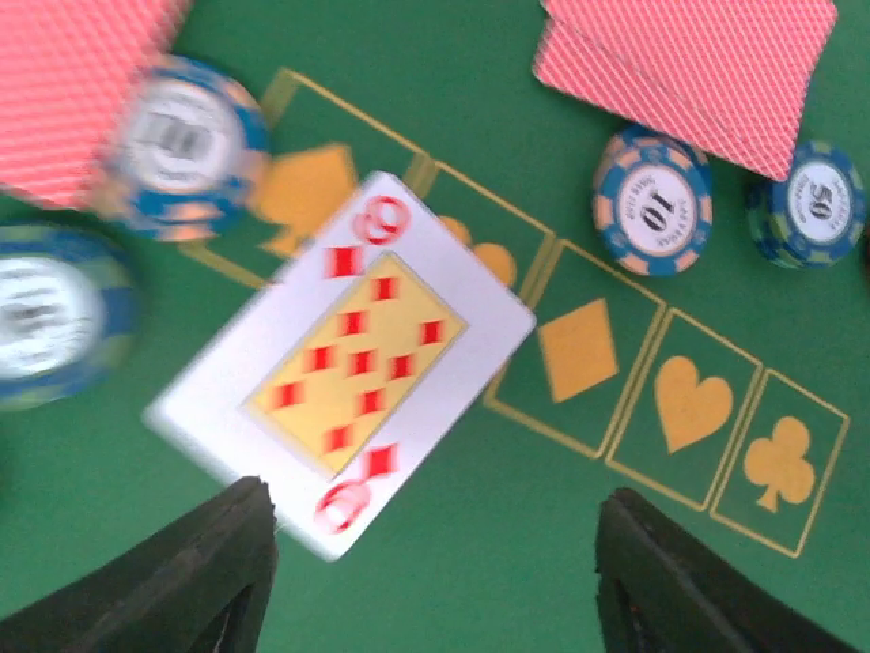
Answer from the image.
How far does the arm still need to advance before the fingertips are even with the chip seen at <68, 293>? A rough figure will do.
4cm
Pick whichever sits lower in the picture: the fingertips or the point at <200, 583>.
the point at <200, 583>
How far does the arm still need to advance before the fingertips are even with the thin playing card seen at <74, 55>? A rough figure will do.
6cm
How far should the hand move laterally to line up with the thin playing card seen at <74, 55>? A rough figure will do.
8cm left
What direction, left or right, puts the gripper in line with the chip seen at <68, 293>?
left
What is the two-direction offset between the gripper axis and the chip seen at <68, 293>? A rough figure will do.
8cm left and 3cm up
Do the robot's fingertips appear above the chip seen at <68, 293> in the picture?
no
